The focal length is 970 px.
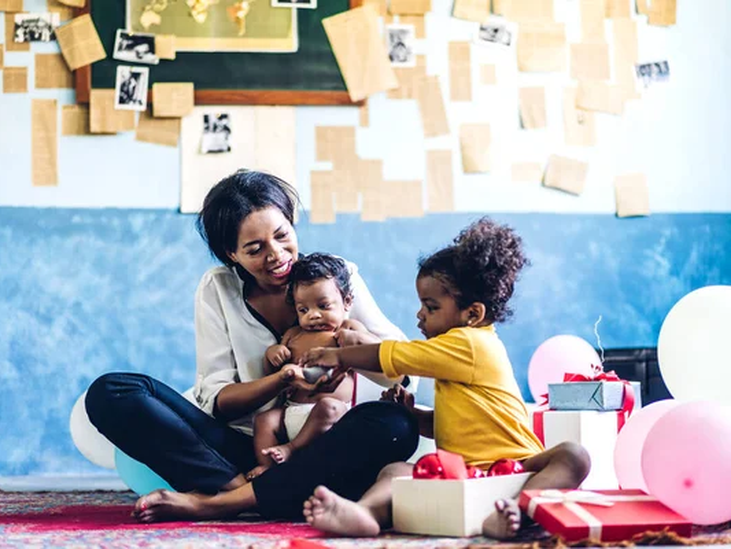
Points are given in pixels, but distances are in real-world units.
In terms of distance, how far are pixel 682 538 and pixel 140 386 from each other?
37.3 inches

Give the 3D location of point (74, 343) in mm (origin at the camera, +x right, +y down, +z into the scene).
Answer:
(-870, 207, 2900)

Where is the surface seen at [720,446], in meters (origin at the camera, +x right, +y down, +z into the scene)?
(0.53, 0.26, 1.46)

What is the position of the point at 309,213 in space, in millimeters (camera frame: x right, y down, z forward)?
(-173, -187, 2976)

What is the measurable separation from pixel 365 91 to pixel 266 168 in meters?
0.39

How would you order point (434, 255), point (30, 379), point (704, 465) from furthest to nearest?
1. point (30, 379)
2. point (434, 255)
3. point (704, 465)

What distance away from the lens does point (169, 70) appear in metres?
2.94

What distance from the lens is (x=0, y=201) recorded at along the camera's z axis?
2908 mm

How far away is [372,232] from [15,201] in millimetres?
1078

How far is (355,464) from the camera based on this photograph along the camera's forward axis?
1669 millimetres

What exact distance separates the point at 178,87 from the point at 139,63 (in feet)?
0.47

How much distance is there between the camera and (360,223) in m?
2.98

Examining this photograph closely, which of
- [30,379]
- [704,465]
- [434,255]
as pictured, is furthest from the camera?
[30,379]

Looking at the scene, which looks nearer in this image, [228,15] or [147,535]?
[147,535]

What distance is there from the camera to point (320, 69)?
9.76 ft

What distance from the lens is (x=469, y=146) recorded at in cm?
303

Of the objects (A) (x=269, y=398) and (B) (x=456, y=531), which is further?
(A) (x=269, y=398)

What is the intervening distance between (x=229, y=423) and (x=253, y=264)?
315 mm

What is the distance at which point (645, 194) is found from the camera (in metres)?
3.08

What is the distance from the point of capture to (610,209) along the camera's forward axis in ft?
10.1

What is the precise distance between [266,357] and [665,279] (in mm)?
1666

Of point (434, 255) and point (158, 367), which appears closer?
point (434, 255)

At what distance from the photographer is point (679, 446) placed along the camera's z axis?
1.49m
